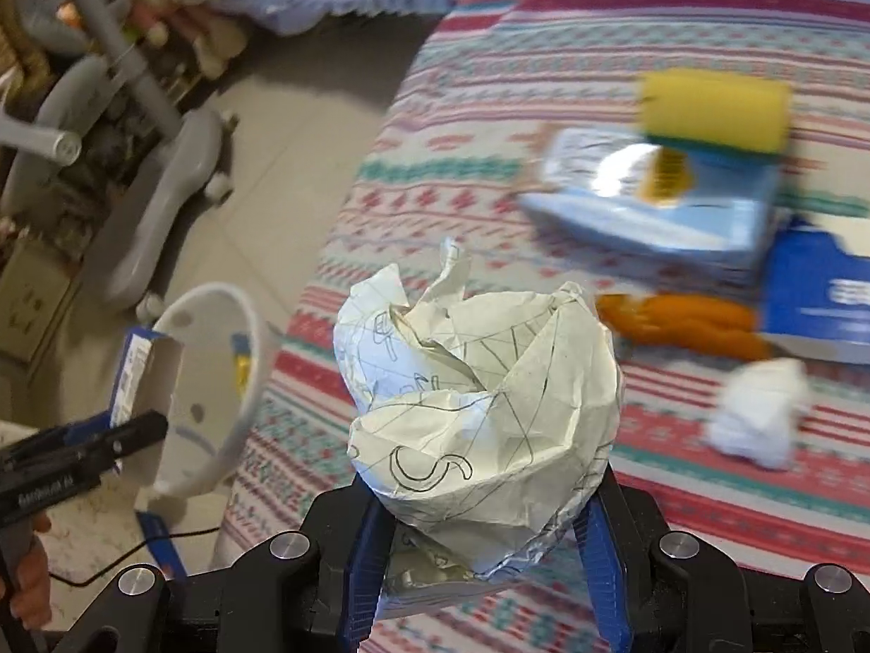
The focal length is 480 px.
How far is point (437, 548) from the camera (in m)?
0.094
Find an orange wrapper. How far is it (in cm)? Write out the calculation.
Location: (682, 323)
Endpoints: (680, 348), (689, 293)
Size in pixels = sqrt((689 - 680)^2 + (348 - 293)^2) = 56 px
Physical size ≈ 2.2 cm
Depth = focal length * physical size / size in pixels = 480 * 2.2 / 56 = 18.9 cm
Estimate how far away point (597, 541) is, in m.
0.082
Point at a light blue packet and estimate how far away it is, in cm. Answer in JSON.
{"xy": [654, 210], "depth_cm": 16.6}
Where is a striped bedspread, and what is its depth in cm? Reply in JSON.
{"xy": [808, 517], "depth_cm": 14.5}
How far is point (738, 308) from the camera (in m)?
0.165
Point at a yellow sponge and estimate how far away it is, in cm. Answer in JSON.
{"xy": [714, 111], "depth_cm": 13.8}
